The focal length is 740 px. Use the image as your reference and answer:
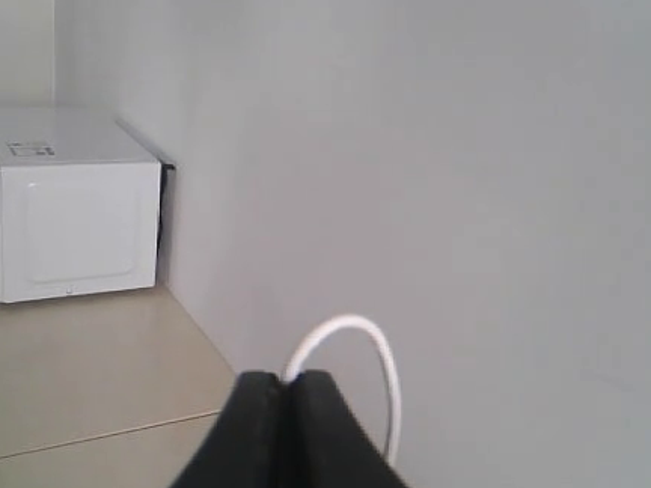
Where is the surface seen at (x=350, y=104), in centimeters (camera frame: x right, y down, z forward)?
(2.8, -15.8, 84.2)

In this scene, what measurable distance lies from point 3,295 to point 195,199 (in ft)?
1.21

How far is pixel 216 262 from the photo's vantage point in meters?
1.21

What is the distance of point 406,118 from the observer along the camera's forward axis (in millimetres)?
757

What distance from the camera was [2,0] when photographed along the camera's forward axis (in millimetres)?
1947

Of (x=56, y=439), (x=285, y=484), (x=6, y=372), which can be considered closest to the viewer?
(x=285, y=484)

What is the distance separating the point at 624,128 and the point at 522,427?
26.8cm

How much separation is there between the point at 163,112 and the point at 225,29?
0.31m

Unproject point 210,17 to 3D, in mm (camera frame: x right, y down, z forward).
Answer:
(-182, -358, 1155)

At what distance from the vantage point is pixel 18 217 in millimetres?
1220

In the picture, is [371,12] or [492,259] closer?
[492,259]

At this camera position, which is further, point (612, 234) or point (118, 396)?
point (118, 396)

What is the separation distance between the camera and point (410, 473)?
80.0cm

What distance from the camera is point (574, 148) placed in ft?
1.92

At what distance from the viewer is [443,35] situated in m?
0.70

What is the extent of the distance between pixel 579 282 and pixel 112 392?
731 mm

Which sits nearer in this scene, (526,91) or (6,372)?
(526,91)

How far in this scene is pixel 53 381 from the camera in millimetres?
1087

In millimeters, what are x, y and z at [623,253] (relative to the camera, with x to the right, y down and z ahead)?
(216, 7, 559)

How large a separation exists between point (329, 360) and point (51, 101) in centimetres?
153.4

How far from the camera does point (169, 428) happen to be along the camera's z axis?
102.5 cm

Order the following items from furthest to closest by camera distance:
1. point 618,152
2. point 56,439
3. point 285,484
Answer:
point 56,439 → point 618,152 → point 285,484

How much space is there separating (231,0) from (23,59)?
1193mm
